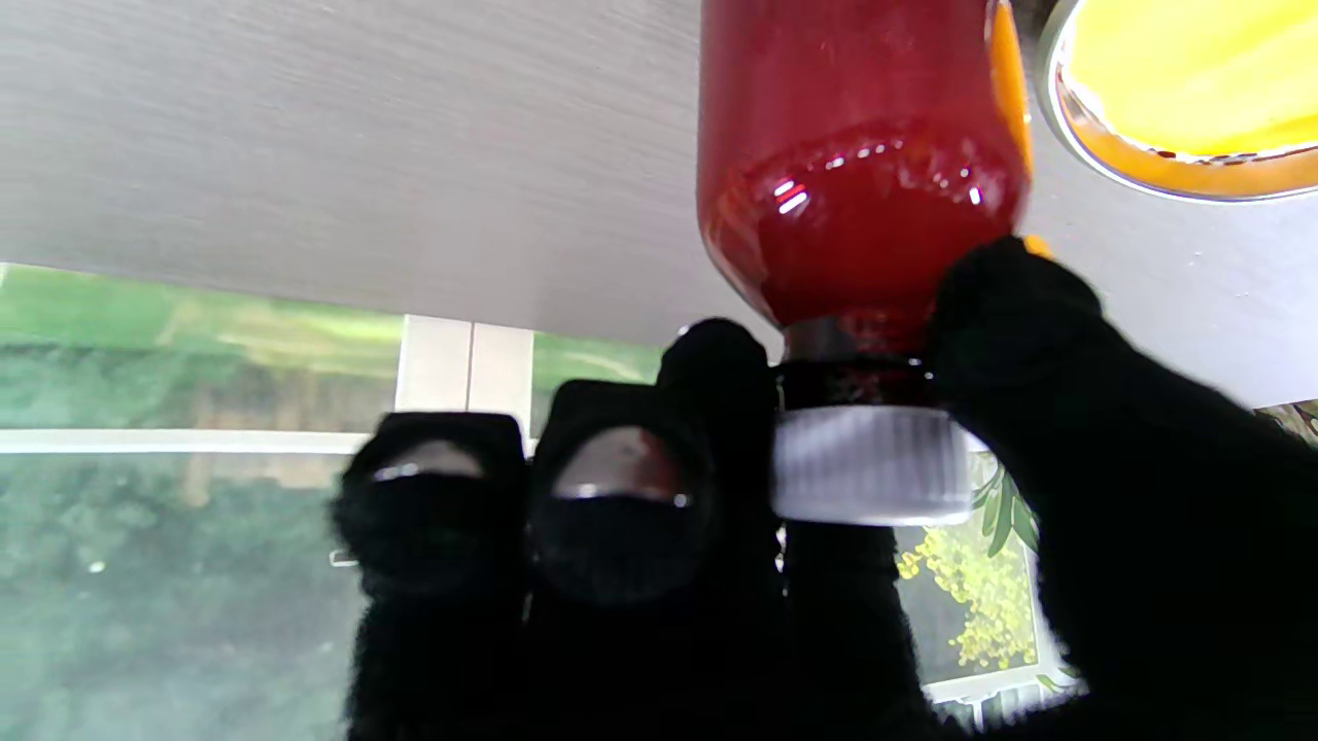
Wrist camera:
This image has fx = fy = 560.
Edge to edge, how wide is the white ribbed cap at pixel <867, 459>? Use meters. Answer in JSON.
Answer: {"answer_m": 0.017}
